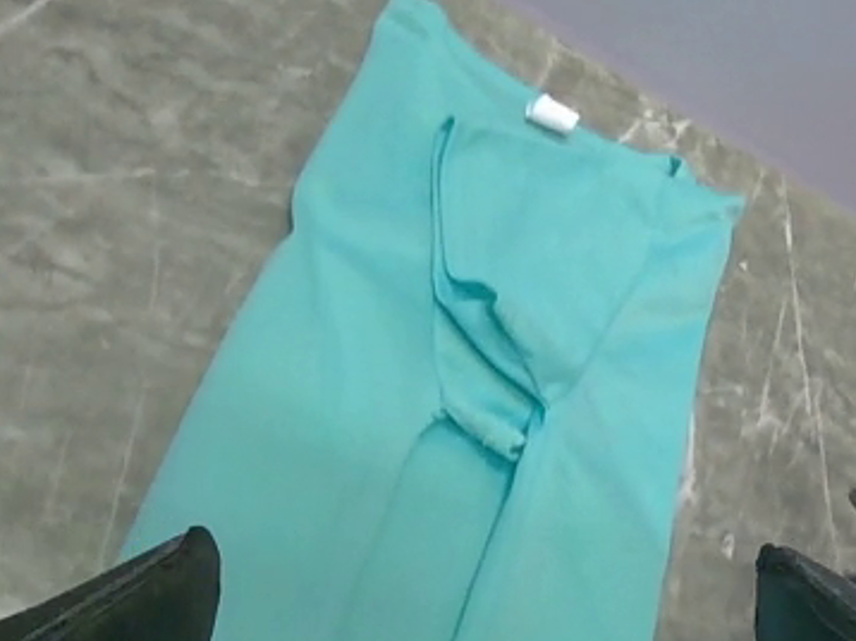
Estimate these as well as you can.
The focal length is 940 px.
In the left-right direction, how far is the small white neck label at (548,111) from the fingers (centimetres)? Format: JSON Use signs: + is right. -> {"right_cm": 1.7}
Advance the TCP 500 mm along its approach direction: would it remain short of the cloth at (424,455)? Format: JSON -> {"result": false}
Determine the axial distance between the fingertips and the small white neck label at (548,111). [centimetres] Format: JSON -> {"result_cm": 41.1}
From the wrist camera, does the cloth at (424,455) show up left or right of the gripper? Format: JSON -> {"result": "left"}
